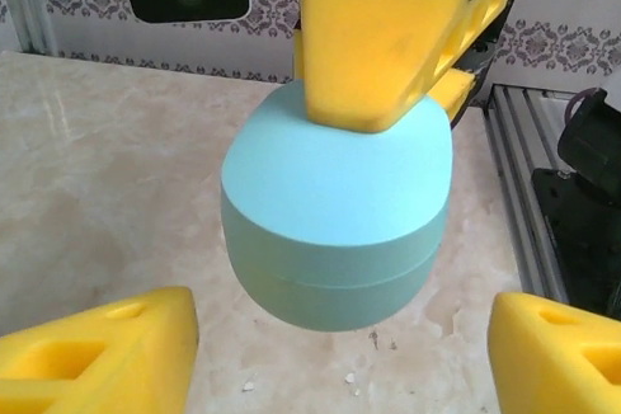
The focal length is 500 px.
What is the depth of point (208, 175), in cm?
53.9
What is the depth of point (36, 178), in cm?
51.5
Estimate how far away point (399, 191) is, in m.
0.080
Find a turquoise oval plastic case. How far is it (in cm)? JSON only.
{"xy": [335, 212], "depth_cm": 7.6}
